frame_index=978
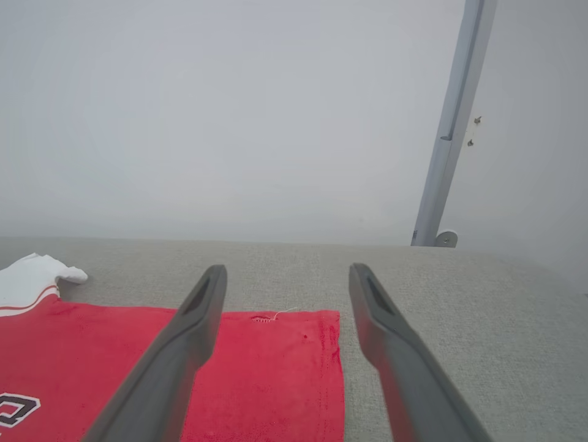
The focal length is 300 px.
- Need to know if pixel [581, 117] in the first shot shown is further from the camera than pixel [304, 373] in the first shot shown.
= yes
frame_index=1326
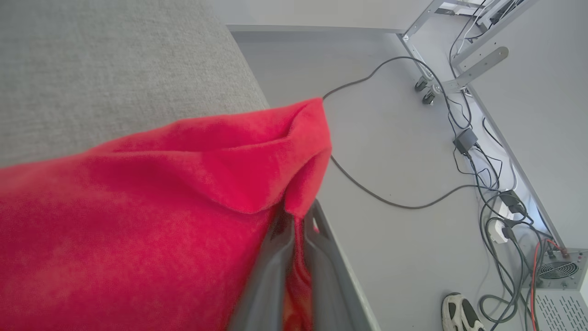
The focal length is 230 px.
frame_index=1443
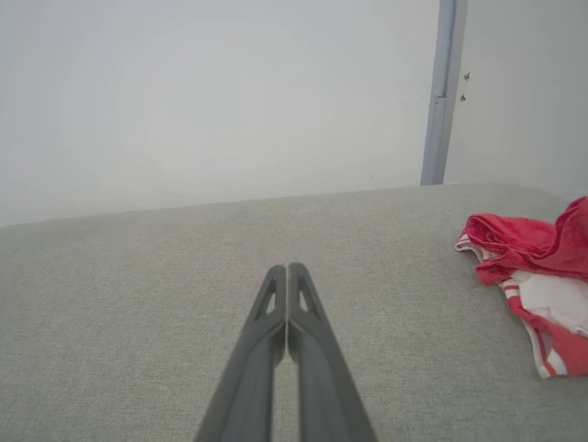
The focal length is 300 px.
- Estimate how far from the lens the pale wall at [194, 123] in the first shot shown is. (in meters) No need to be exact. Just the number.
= 0.51
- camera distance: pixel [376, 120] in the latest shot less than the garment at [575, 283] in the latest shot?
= no
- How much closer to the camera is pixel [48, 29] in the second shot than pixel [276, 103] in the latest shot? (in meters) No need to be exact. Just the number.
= 0.45
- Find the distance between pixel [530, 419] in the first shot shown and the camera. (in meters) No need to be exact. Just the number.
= 0.22
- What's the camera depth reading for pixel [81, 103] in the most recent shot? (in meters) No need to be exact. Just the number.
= 0.57
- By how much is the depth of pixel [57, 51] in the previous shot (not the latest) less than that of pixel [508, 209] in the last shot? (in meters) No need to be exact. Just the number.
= 0.25
